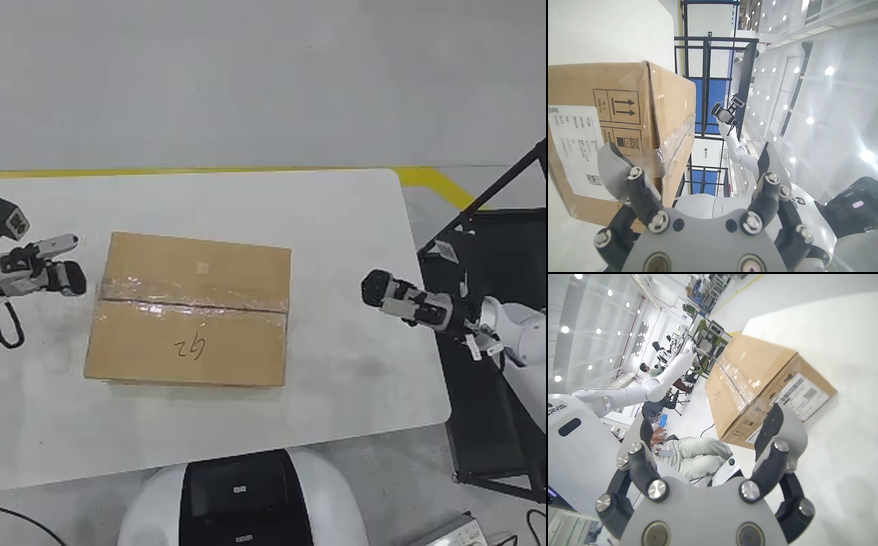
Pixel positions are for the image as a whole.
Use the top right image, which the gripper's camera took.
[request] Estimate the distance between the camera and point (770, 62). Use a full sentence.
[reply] Measured from the camera, point (770, 62) is 4.99 m away.
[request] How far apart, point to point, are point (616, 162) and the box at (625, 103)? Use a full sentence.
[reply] The vector from point (616, 162) to the box at (625, 103) has a length of 0.06 m.
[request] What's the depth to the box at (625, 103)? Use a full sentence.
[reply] Along the camera's viewing axis, the box at (625, 103) is 0.11 m out.
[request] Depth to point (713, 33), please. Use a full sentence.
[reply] From where the picture was taken, point (713, 33) is about 2.43 m away.
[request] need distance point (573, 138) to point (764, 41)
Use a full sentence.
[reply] The vector from point (573, 138) to point (764, 41) has a length of 5.83 m.
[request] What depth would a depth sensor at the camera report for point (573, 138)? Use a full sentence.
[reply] The distance between the camera and point (573, 138) comes out to 0.13 m.
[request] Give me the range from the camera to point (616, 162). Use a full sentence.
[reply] Point (616, 162) has a depth from the camera of 0.08 m.
